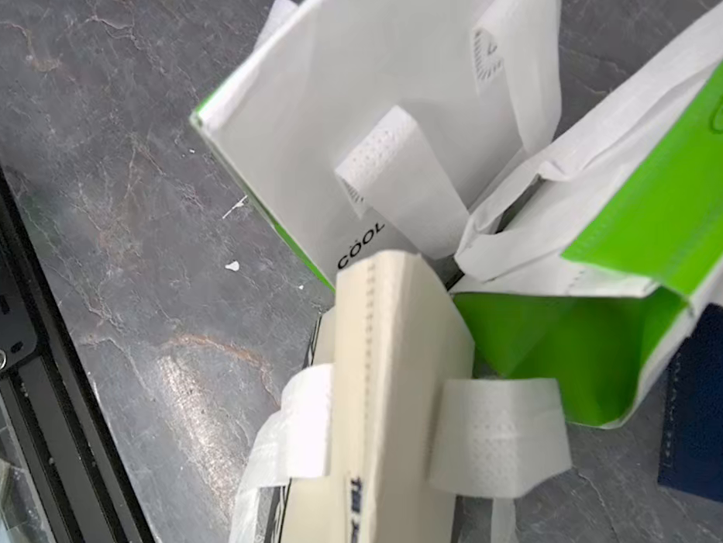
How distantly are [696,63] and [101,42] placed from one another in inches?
18.28

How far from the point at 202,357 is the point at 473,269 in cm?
24.8

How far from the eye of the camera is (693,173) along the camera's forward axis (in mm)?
108

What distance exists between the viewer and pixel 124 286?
401 millimetres

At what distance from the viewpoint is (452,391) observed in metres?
0.12

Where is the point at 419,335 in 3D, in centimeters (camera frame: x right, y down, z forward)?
(1.2, 1.3, 10.8)

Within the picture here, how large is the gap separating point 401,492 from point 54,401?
0.38m

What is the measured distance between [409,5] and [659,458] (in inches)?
12.39

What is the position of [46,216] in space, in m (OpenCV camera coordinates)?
(-0.255, -0.040, 0.425)

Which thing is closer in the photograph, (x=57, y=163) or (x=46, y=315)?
(x=46, y=315)

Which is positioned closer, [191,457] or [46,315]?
[191,457]

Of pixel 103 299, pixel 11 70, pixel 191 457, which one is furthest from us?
pixel 11 70

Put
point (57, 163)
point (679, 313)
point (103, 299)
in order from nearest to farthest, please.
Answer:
point (679, 313) < point (103, 299) < point (57, 163)

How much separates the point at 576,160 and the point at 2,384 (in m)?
0.42

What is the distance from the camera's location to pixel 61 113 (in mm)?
447

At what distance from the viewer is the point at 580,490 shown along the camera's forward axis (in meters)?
0.33

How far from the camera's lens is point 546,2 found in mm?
164

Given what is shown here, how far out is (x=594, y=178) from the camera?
0.509ft

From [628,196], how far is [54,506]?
41.4cm

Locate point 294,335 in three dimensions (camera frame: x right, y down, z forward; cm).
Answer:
(-4.9, 4.5, 37.6)

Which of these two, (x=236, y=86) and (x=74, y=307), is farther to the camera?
(x=74, y=307)

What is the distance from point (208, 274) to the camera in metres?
0.40

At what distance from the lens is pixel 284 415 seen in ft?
0.42
